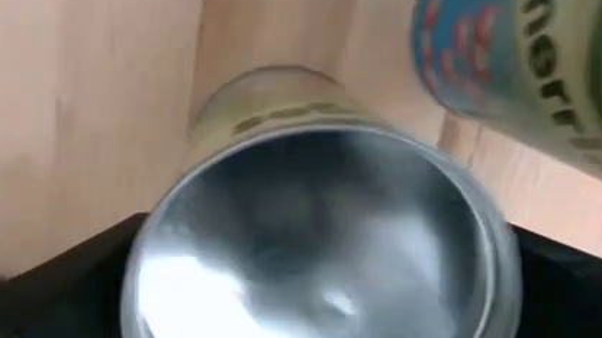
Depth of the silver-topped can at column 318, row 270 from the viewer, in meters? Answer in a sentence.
The estimated depth of the silver-topped can at column 318, row 270 from the camera is 0.088 m.

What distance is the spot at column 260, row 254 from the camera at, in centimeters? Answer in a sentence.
Relative to the camera, the spot at column 260, row 254 sits at a depth of 8.6 cm.

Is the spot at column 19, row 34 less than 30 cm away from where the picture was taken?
yes

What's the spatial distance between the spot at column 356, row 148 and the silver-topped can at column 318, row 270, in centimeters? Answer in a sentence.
distance from the spot at column 356, row 148 to the silver-topped can at column 318, row 270 is roughly 2.4 cm

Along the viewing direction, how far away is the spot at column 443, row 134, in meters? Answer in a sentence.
From the lens, the spot at column 443, row 134 is about 0.178 m away.

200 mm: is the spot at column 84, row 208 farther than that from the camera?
no

